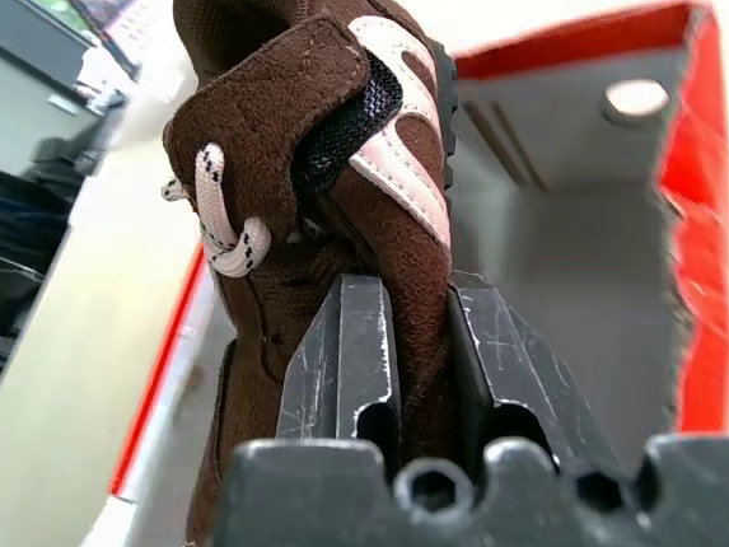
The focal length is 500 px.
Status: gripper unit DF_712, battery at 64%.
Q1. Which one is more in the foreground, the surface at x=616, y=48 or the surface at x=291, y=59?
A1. The surface at x=291, y=59.

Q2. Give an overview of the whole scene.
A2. A brown suede-like shoe with pink trim and a pale speckled lace is pinched between two scratched, dark gripper jaws. Behind it is an open box with a grey interior, red edges and a round hole in one side. A pale surface and blurry dark items are visible on the left.

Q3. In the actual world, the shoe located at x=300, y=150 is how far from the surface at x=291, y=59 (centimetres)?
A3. 1.7 cm.

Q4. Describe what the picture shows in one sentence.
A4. A dark gripper holds a brown shoe with light pink trim, with a red-edged grey box behind it.

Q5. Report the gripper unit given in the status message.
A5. DF_712

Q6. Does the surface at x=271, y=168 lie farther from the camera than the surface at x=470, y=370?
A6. Yes.

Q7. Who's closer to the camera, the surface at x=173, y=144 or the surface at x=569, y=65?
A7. The surface at x=173, y=144.

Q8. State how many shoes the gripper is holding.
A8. One shoe.

